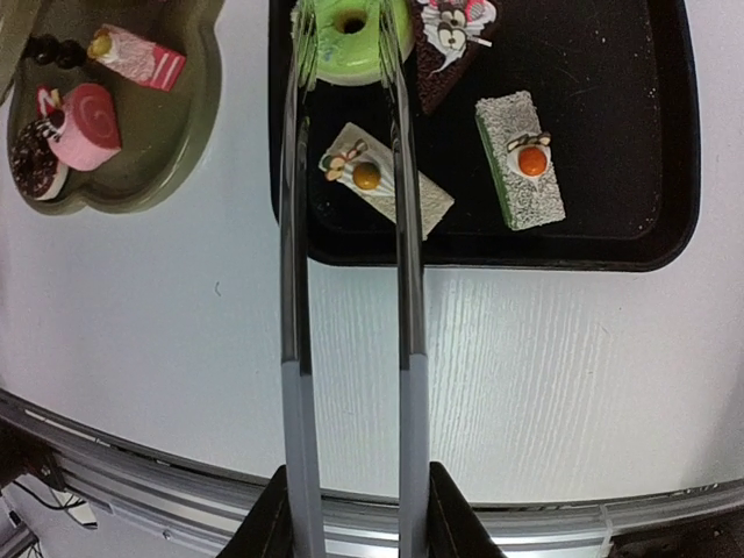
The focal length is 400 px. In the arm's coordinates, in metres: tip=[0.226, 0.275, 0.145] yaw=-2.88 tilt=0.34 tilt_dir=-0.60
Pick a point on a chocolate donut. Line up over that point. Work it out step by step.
Chocolate donut: at (40, 174)
Where the gripper would land: (361, 483)
Offset right in the picture ~ -0.295 m
Offset up in the picture ~ 0.107 m
Picture right, in the arm's axes = (cos(yaw), sin(yaw)) = (cos(-2.88), sin(-2.88)) = (-0.966, -0.259)
Picture up, in the arm's axes = (-sin(yaw), cos(yaw)) = (0.259, -0.966)
Move = offset right * picture right + offset up * picture up = -0.295 * (-0.966, -0.259) + 0.107 * (0.259, -0.966) = (0.313, -0.027) m
Target = tip + move = (0.226, 0.275) + (0.313, -0.027) = (0.539, 0.248) m
Length of the move = sqrt(0.313**2 + (-0.027)**2) = 0.314 m
Lined up before the move (within 0.02 m)? 0.314 >= 0.02, so no
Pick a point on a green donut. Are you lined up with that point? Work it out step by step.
Green donut: at (347, 22)
Where the gripper would land: (361, 483)
Offset right in the picture ~ -0.033 m
Offset up in the picture ~ 0.167 m
Picture right, in the arm's axes = (cos(yaw), sin(yaw)) = (cos(-2.88), sin(-2.88)) = (-0.966, -0.259)
Picture up, in the arm's axes = (-sin(yaw), cos(yaw)) = (0.259, -0.966)
Move = offset right * picture right + offset up * picture up = -0.033 * (-0.966, -0.259) + 0.167 * (0.259, -0.966) = (0.075, -0.153) m
Target = tip + move = (0.226, 0.275) + (0.075, -0.153) = (0.301, 0.122) m
Length of the move = sqrt(0.075**2 + (-0.153)**2) = 0.170 m
Lined up (within 0.02 m)? 0.170 >= 0.02, so no
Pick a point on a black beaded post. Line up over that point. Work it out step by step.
Black beaded post: at (63, 51)
Where the gripper would land: (361, 483)
Offset right in the picture ~ -0.248 m
Offset up in the picture ~ 0.197 m
Picture right, in the arm's axes = (cos(yaw), sin(yaw)) = (cos(-2.88), sin(-2.88)) = (-0.966, -0.259)
Picture up, in the arm's axes = (-sin(yaw), cos(yaw)) = (0.259, -0.966)
Move = offset right * picture right + offset up * picture up = -0.248 * (-0.966, -0.259) + 0.197 * (0.259, -0.966) = (0.291, -0.126) m
Target = tip + move = (0.226, 0.275) + (0.291, -0.126) = (0.517, 0.149) m
Length of the move = sqrt(0.291**2 + (-0.126)**2) = 0.317 m
Lined up before the move (within 0.02 m)? 0.317 >= 0.02, so no
